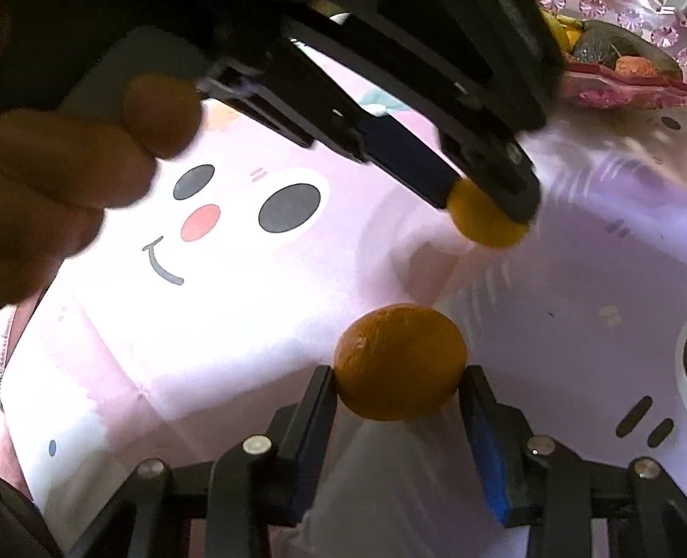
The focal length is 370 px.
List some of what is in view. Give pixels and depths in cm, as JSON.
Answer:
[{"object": "mandarin", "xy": [400, 371], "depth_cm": 10.4}]

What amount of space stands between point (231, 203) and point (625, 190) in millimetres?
245

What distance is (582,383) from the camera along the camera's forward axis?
11.6 cm

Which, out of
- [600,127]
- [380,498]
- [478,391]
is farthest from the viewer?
[600,127]

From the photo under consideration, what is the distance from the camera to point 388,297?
164 millimetres

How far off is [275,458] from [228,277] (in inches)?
5.53

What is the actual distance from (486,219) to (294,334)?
0.321 ft

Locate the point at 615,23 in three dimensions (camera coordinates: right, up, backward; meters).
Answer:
(0.244, 0.247, -0.211)

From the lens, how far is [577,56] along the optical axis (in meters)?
0.165

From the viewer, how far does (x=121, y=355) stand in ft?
0.647

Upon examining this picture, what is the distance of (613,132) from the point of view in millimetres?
181

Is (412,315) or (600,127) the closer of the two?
(412,315)

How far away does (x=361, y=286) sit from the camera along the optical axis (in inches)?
6.75

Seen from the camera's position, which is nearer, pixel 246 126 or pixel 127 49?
pixel 127 49

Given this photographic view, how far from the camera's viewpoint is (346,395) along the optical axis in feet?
0.370

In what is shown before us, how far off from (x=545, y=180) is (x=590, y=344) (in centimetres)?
9.7

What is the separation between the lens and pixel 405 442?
0.127 metres

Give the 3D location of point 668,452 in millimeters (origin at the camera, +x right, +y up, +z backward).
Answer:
(121, -68, -87)
